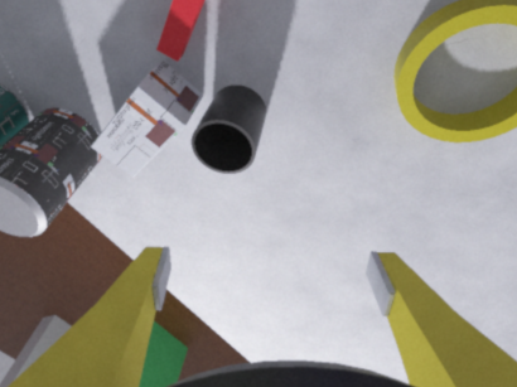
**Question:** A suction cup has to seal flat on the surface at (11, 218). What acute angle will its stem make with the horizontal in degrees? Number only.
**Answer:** 90

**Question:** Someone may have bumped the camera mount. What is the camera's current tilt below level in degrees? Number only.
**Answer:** 46

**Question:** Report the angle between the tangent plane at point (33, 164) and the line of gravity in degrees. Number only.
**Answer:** 0

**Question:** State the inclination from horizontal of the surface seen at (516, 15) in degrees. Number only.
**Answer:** 0

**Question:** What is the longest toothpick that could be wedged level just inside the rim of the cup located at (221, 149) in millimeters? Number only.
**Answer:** 46

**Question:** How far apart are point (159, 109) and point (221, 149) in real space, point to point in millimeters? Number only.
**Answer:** 64

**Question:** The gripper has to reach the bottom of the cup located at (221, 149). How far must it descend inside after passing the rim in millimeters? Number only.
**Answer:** 53

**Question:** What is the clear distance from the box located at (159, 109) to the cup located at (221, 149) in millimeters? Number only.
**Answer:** 8

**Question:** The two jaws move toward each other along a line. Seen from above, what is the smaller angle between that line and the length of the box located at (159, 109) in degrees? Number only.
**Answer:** 49

